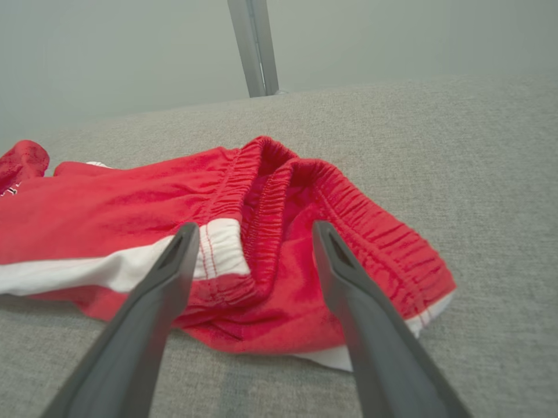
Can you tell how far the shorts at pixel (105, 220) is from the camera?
12.8 centimeters
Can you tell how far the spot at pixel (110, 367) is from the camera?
5.4 centimeters
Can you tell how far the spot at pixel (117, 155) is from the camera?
27.4 centimeters
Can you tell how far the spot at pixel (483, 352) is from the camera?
11.6 centimeters
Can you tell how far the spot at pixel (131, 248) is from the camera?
11.6 centimeters
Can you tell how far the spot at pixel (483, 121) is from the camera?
22.6 centimeters
